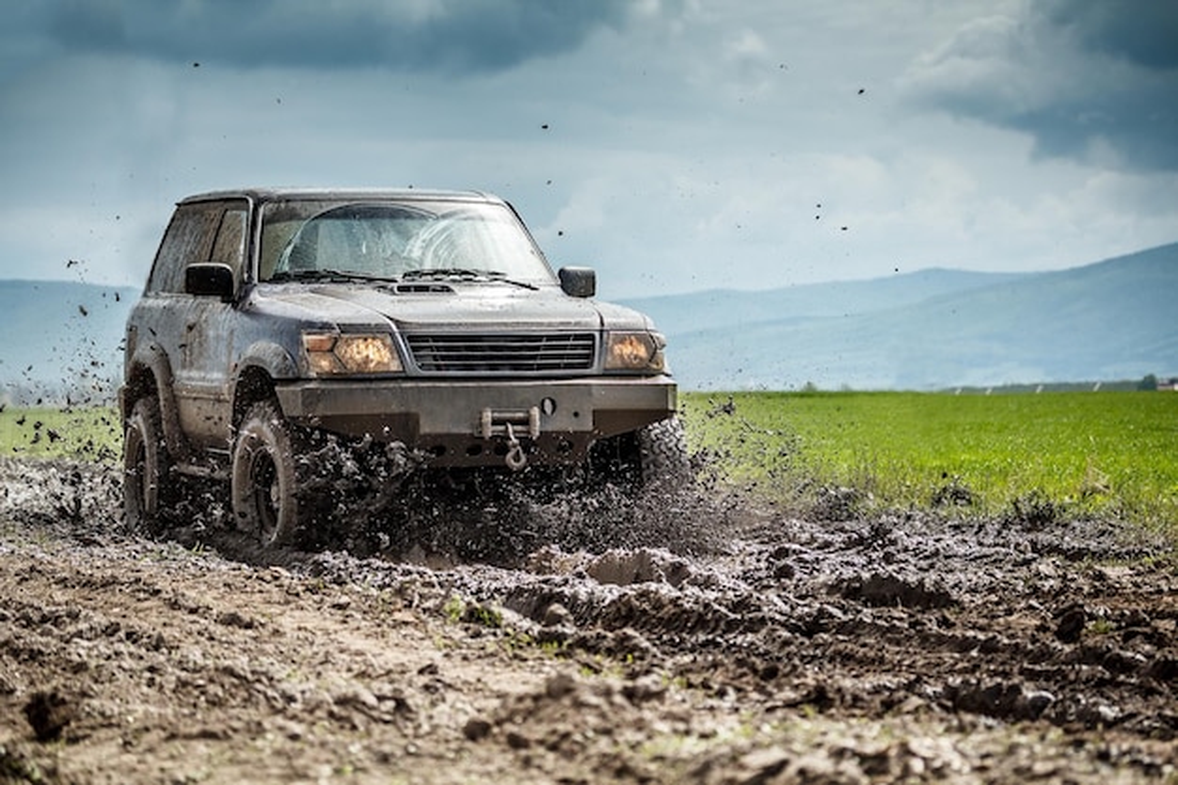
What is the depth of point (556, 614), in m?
17.255
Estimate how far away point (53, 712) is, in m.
13.820
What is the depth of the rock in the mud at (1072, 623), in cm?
1683.9
